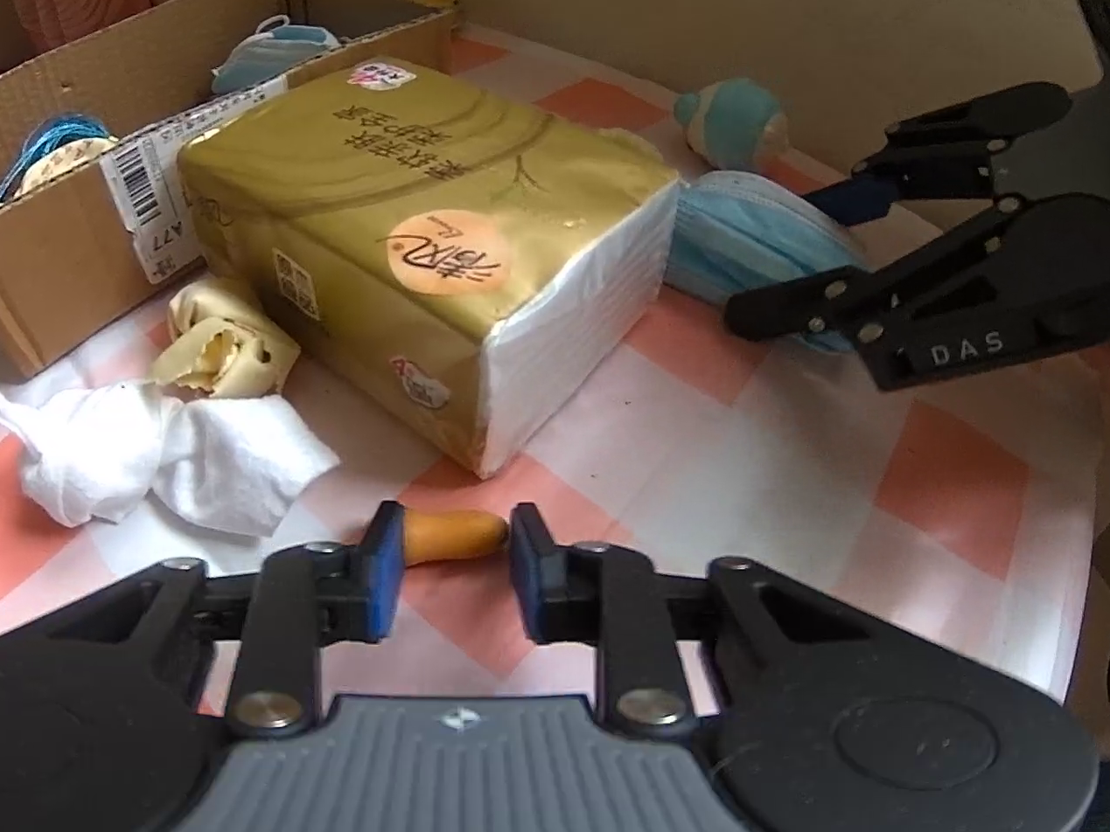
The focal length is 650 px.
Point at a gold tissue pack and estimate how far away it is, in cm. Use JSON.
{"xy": [459, 247], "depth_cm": 15.4}
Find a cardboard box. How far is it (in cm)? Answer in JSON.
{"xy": [52, 266], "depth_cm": 18.4}
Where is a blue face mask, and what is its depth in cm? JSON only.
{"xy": [746, 232], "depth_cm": 21.1}
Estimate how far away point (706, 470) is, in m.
0.18
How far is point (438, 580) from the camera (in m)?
0.16
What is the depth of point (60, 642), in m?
0.06
